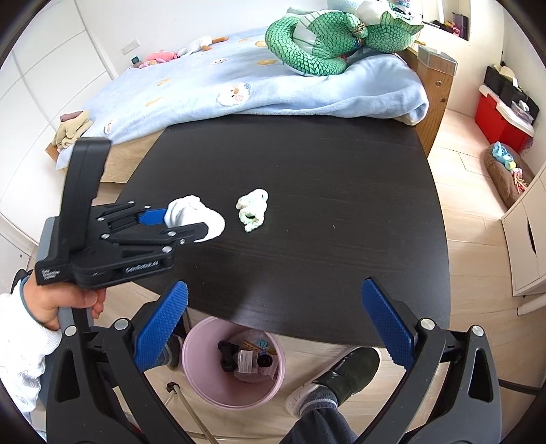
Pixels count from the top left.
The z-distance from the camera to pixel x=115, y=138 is 53.9 centimetres.
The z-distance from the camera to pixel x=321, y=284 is 21.1 centimetres.
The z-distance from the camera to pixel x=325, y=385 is 36.2 centimetres.
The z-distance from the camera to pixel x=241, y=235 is 26.0 centimetres.
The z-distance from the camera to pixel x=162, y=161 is 39.0 centimetres.
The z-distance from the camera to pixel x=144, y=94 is 70.6 centimetres.
